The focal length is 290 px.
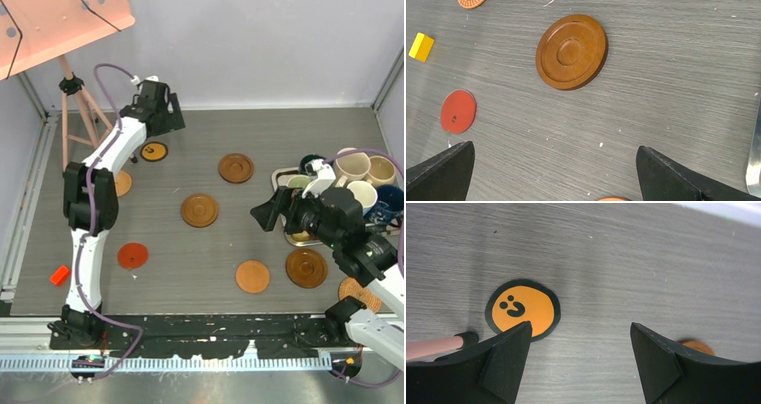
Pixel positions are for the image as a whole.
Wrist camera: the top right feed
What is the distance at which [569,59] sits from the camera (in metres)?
0.412

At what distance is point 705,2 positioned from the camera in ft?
1.172

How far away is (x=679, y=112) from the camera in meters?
0.337

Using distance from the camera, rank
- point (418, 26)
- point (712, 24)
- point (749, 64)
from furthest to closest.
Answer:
point (418, 26), point (712, 24), point (749, 64)

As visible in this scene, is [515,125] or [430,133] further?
[430,133]

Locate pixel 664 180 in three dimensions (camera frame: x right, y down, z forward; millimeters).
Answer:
(30, 31, 112)

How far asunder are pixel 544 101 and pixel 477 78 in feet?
0.501

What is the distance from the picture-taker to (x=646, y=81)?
1.191ft

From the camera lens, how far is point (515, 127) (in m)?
0.431

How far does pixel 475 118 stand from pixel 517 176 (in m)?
0.132

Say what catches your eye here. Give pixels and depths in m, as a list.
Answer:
- yellow block (422,47): 0.557 m

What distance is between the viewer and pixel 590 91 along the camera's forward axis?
392 millimetres

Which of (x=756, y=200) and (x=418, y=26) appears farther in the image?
(x=418, y=26)

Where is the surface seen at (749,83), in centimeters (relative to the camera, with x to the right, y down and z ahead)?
(16.9, -1.7, 31.5)

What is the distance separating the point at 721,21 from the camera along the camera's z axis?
1.128 ft

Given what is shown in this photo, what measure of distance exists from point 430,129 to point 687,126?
439 mm

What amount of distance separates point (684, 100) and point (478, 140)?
314mm

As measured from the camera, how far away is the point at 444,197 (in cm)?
10.7
